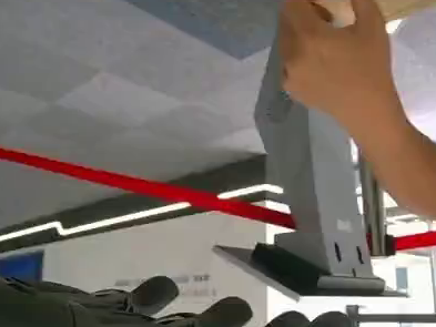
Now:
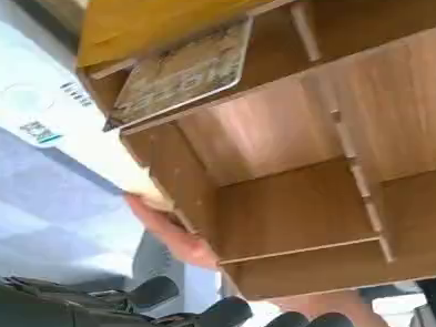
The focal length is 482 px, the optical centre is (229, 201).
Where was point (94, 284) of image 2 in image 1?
[238, 165]
